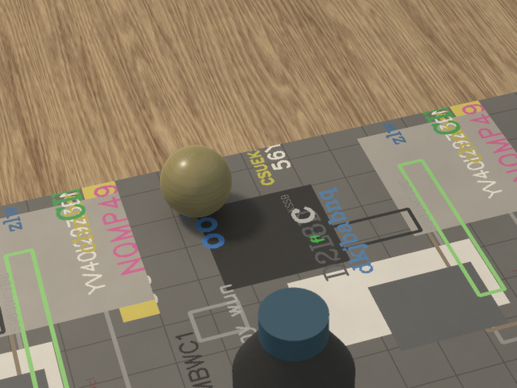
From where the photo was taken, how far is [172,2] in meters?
2.223

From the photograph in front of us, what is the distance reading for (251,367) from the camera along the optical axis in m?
0.520

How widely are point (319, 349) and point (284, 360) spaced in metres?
0.015

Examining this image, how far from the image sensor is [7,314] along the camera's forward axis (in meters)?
0.674

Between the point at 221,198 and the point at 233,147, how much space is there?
1.210 meters

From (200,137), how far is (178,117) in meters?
0.065

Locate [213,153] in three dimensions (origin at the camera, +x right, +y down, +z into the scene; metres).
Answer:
(-0.026, -0.023, 0.711)

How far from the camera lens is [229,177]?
28.11 inches

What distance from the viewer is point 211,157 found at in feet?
2.320

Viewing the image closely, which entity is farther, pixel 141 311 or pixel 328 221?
pixel 328 221

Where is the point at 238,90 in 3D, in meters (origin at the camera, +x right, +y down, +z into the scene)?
(-0.033, -0.173, 2.026)

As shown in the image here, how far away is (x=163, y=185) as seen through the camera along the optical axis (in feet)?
2.329

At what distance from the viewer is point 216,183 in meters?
0.703

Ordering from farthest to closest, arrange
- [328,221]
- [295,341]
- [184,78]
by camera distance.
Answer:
[184,78], [328,221], [295,341]

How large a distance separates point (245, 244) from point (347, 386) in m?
0.200

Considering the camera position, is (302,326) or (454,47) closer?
(302,326)

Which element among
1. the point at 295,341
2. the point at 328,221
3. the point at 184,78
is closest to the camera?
the point at 295,341

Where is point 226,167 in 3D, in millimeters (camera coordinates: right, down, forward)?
(-19, -15, 713)

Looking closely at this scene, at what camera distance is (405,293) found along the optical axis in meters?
0.680

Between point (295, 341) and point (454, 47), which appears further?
point (454, 47)

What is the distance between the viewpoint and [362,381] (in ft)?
2.080

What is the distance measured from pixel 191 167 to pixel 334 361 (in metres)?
0.213

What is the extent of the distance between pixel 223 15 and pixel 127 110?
1.015 ft
